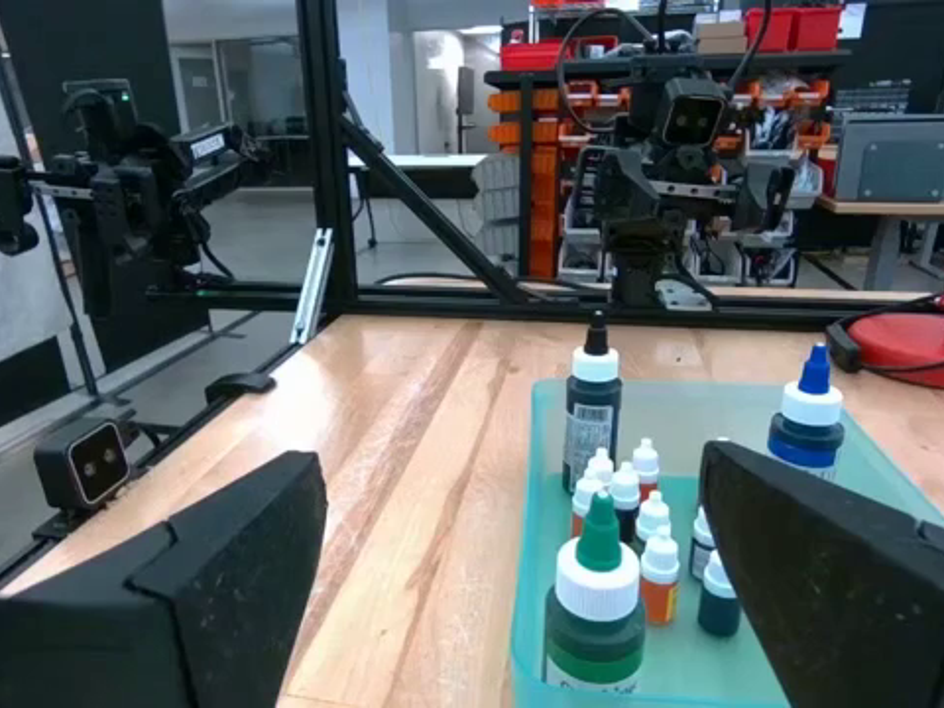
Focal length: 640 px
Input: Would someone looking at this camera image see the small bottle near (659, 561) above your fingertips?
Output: No.
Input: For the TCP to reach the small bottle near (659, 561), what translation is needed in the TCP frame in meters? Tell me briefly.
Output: Move 0.086 metres to the right, 0.137 metres down and 0.149 metres forward.
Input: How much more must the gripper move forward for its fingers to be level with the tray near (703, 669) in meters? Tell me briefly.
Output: I'd say 0.120 metres.
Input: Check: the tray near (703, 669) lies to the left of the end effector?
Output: no
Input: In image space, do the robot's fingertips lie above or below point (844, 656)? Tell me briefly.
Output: The robot's fingertips appear above point (844, 656) in the frame.
